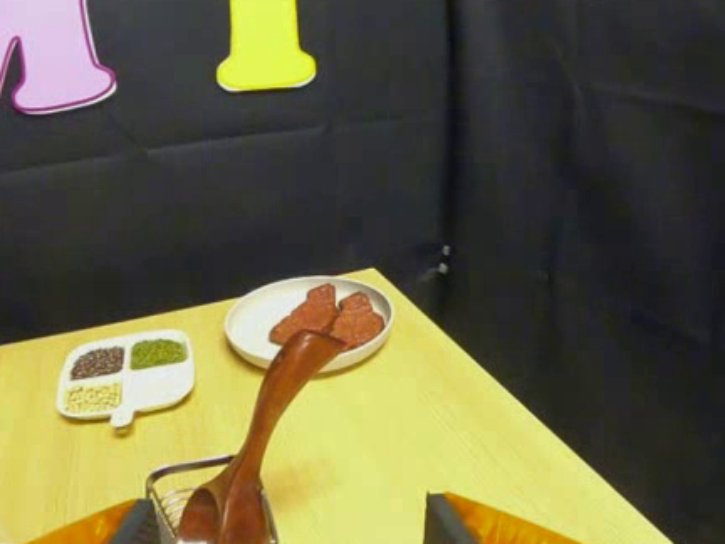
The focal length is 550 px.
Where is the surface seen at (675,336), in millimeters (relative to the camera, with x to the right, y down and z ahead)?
(481, 109, 714)

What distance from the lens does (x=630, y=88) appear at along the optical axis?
0.689 metres

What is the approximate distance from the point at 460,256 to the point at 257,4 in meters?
0.649

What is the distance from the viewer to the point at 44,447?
440 mm

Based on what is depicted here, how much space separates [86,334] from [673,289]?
842 mm

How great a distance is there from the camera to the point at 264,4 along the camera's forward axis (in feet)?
2.444

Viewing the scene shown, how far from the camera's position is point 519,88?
2.792 feet

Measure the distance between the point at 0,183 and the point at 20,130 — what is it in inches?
3.70

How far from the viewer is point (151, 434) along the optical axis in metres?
0.470

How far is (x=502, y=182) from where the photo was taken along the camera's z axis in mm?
934

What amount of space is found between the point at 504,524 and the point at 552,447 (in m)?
0.352

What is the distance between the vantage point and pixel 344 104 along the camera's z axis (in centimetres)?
87.6

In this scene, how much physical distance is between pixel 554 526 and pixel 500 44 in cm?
84.0

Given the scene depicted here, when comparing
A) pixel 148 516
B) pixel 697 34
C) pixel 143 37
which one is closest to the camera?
pixel 148 516

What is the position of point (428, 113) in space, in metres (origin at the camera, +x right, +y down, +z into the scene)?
(0.131, -0.334, 0.965)

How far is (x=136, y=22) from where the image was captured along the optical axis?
0.655 meters

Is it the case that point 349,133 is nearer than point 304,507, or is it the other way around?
point 304,507

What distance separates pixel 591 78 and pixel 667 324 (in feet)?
1.437

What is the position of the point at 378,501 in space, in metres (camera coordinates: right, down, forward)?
(0.018, 0.204, 0.389)

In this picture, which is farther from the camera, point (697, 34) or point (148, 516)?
point (697, 34)

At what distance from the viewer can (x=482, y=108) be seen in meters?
0.927

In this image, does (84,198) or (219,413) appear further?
(84,198)

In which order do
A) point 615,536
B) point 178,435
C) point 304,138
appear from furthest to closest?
1. point 304,138
2. point 178,435
3. point 615,536
